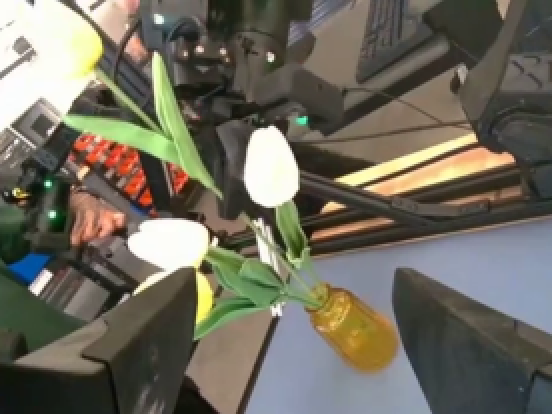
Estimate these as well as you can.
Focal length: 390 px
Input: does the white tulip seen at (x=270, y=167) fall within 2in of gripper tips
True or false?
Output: False.
